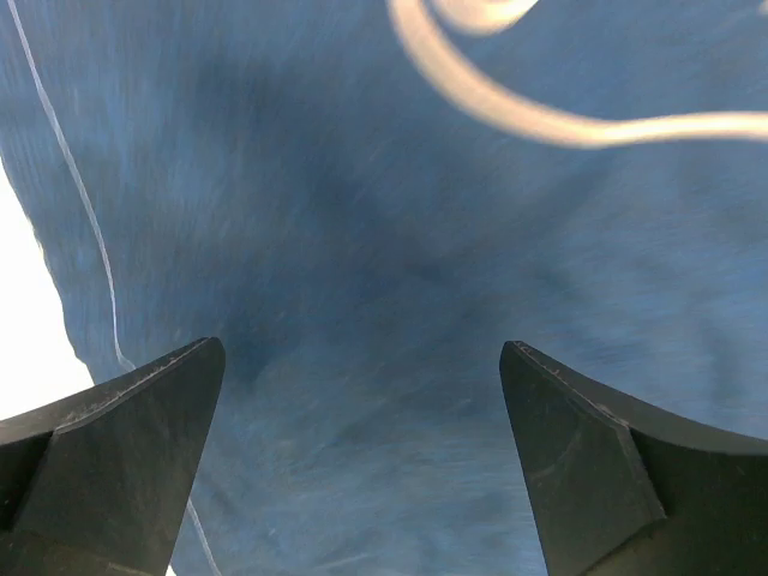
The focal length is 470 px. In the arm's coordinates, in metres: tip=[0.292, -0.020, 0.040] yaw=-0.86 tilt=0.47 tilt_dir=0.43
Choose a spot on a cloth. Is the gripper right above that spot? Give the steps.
Cloth: pixel (300, 207)
Where the gripper would land: (355, 313)
Gap right in the picture ≈ -0.017 m
Gap up in the picture ≈ 0.040 m
Picture right, in the arm's axes = (cos(yaw), sin(yaw)) = (cos(-0.86), sin(-0.86)) = (0.652, -0.758)
Picture up, in the arm's axes = (-sin(yaw), cos(yaw)) = (0.758, 0.652)
Move = gap right * picture right + gap up * picture up = -0.017 * (0.652, -0.758) + 0.040 * (0.758, 0.652) = (0.019, 0.039) m
New position = tip + move = (0.292, -0.020) + (0.019, 0.039) = (0.311, 0.019) m
Length of the move = sqrt(0.019^2 + 0.039^2) = 0.043 m
Lined up (within 0.02 m)? 0.043 >= 0.02, so no
